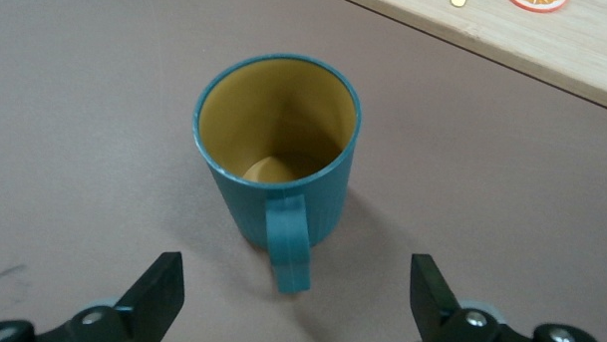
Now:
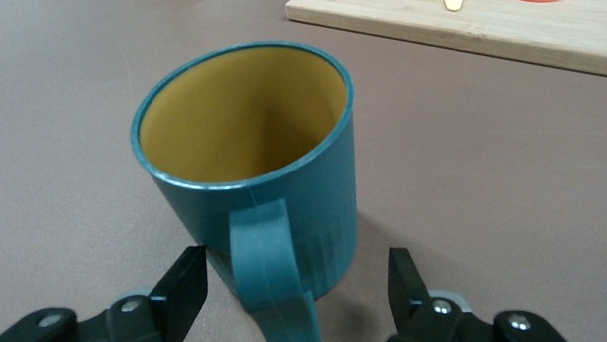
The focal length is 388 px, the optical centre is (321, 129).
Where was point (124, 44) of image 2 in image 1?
out of view
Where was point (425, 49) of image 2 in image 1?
[425, 38]
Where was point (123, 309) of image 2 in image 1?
on the gripper
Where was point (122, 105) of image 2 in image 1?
[150, 49]
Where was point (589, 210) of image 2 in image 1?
[521, 202]
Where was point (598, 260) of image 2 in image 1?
[516, 239]
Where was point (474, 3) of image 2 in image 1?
[477, 1]
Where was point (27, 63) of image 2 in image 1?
out of view
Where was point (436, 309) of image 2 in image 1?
on the gripper
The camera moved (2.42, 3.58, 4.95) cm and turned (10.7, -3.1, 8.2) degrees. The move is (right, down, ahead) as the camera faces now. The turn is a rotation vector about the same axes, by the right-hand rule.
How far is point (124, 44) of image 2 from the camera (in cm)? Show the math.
Same point in image 1: out of view, so can't triangulate
Depth ≈ 40.8 cm
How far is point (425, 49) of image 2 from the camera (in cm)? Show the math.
Same point in image 1: (425, 38)
Lens distortion: small
Corrected for the turn = (425, 38) rotated by (-10.7, 3.1, -8.2) degrees = (436, 96)
Parallax in y = 96 - 49 = 47 px
Pixels from centre = 96 - 129 = -33 px
Depth = (focal length × move down - pixels from centre × move ahead) / parallax = (388 × 3.58 - (-33) × 4.95) / 47 = (1389.04 - (-163.35)) / 47 = 1552.39 / 47 = 33.0 cm
